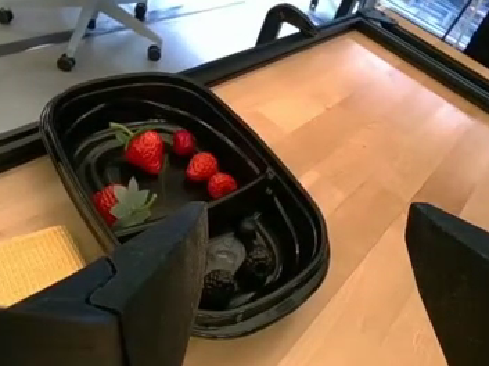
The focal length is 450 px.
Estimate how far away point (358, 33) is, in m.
0.759
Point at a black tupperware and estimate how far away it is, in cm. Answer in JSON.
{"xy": [159, 101], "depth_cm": 39.8}
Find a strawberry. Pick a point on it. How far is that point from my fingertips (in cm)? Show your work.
Where the fingertips would meet: at (302, 224), depth ≈ 11.0 cm
Strawberry: at (202, 169), depth ≈ 38.2 cm
Ahead = object depth - fingertip depth = 38.2 - 11.0 = 27.2 cm
Right of the fingertips ≈ -5.9 cm
Down from the fingertips ≈ 0.1 cm
Distance = √(ahead² + right² + down²) = √(27.2² + (-5.9)² + 0.1²) = 27.8 cm
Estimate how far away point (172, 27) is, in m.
2.304
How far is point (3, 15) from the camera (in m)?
1.910
